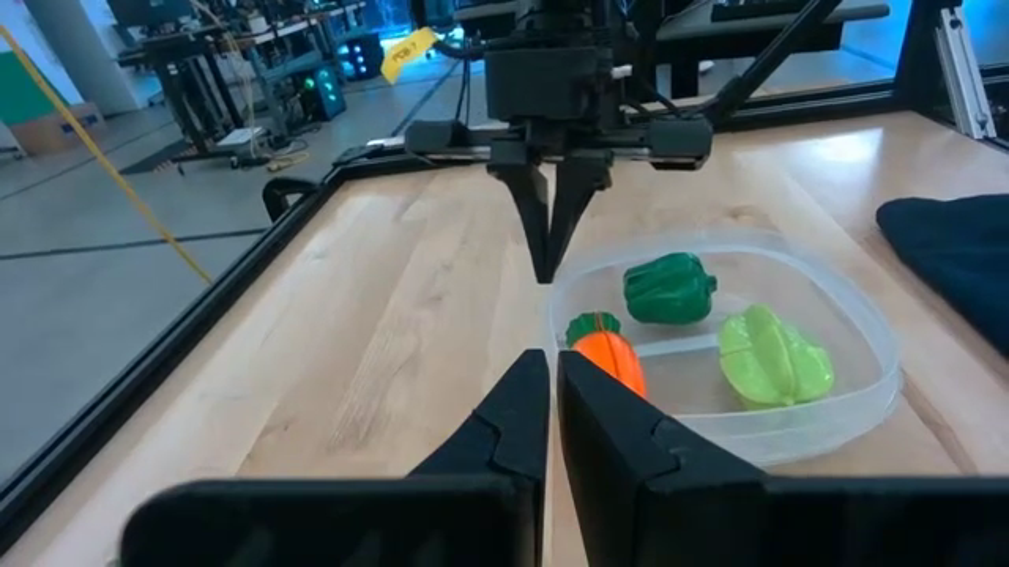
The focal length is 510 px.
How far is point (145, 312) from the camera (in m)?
2.045
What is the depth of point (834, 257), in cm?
38.5
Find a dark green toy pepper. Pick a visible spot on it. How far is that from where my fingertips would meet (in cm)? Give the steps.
Where the fingertips would meet: at (556, 377), depth ≈ 11.0 cm
Dark green toy pepper: at (667, 292), depth ≈ 32.8 cm
Ahead = object depth - fingertip depth = 32.8 - 11.0 = 21.8 cm
Right of the fingertips ≈ 9.2 cm
Down from the fingertips ≈ -1.7 cm
Total distance = sqrt(ahead^2 + right^2 + down^2) = sqrt(21.8^2 + 9.2^2 + (-1.7)^2) = 23.7 cm
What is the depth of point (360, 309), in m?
0.436
